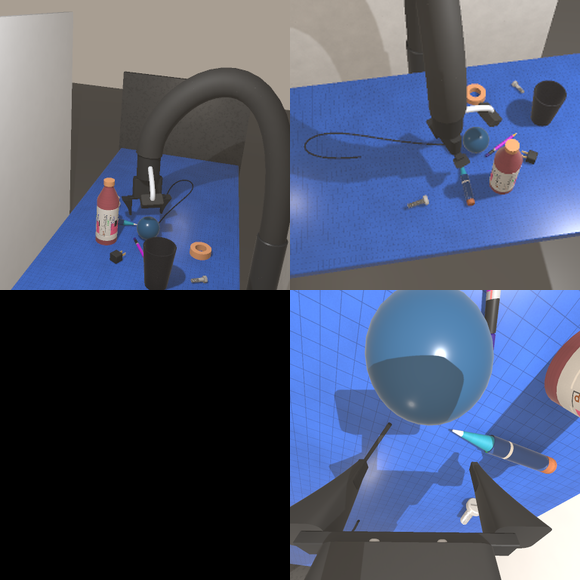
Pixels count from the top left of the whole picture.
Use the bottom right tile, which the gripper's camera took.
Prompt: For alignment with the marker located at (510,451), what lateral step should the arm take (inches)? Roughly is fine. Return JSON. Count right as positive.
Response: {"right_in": 3}

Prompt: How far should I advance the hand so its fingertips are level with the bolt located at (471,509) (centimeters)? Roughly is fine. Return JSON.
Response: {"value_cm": 1}

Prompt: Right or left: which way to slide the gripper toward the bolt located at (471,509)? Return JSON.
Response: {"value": "right"}

